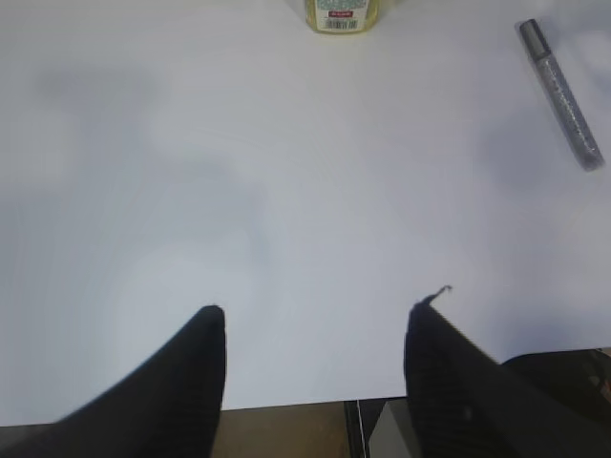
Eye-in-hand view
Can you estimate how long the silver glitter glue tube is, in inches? ~5.1 inches
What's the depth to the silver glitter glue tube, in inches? ~14.8 inches
